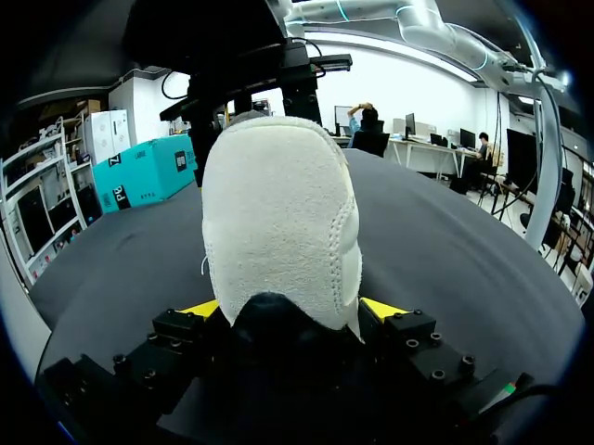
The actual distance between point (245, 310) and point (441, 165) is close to 463 centimeters.
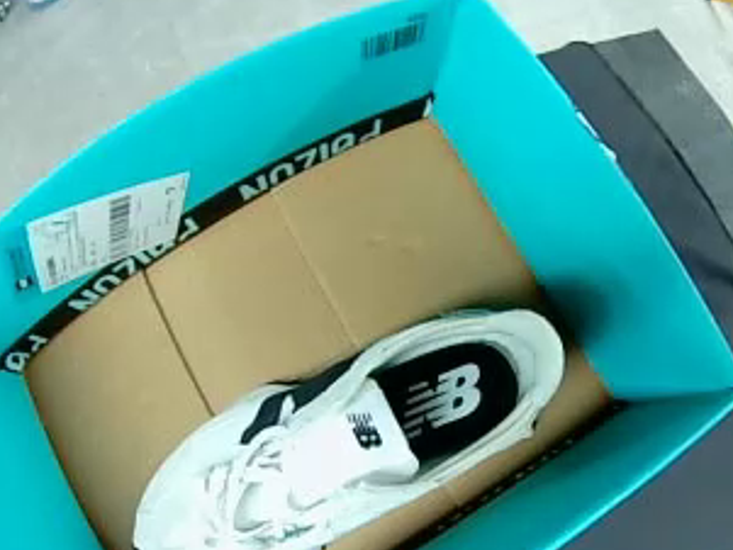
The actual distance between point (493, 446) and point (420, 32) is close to 25 centimeters.
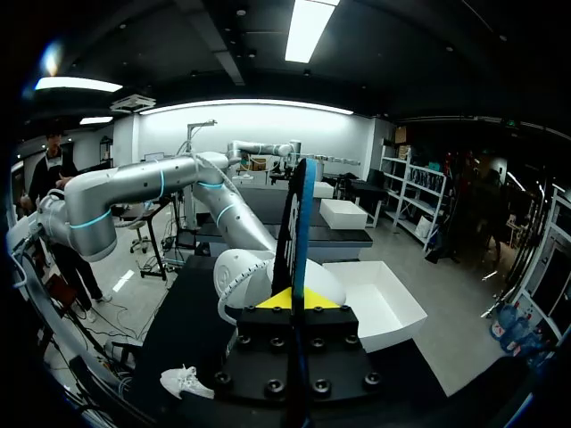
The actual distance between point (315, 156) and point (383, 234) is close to 210 centimeters.
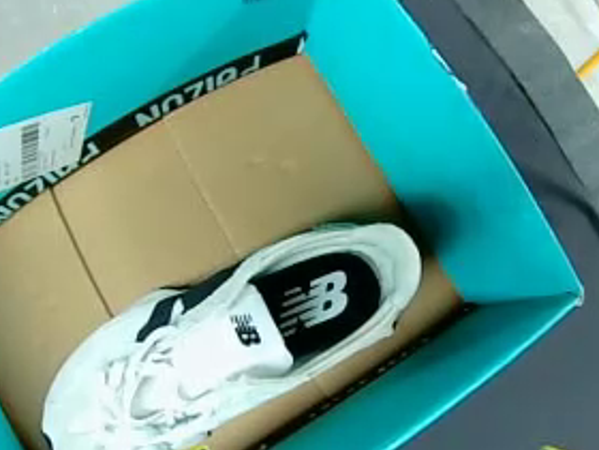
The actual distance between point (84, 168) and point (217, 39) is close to 16 centimeters.
